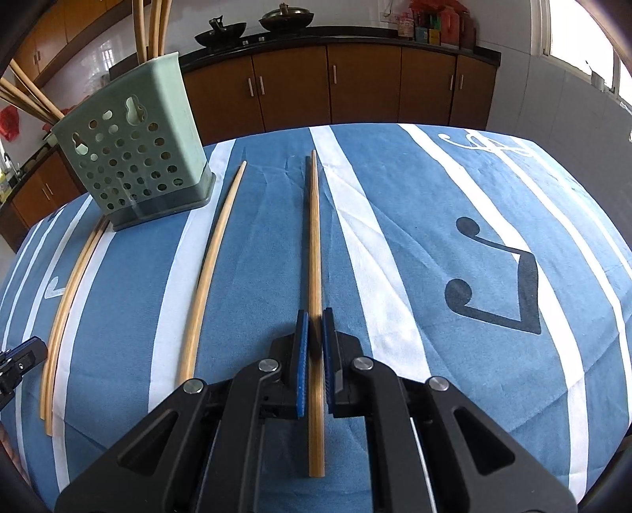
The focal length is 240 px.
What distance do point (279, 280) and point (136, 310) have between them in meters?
0.111

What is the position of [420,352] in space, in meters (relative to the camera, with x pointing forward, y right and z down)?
(0.114, 0.056, 0.051)

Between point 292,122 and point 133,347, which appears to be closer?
point 133,347

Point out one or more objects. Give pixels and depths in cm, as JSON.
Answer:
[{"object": "green holder", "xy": [130, 158], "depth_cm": 15.1}]

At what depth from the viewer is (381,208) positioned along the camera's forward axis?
0.187 metres

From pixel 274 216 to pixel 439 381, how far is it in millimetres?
161

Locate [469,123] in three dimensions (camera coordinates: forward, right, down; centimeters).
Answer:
(125.3, 106.0, -92.0)

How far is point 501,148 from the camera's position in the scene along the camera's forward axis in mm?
275

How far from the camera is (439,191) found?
201 mm

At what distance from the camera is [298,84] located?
3.413 ft

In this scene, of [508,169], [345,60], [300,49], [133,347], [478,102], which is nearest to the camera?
[133,347]

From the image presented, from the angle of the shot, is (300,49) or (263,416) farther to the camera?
(300,49)

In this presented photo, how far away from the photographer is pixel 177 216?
0.204 m

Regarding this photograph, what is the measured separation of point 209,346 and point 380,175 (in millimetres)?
202

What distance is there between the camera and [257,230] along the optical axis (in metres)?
0.180

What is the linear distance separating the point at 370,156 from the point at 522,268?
188 mm

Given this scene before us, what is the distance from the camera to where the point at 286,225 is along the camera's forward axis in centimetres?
18.1

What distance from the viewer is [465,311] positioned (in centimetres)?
12.5
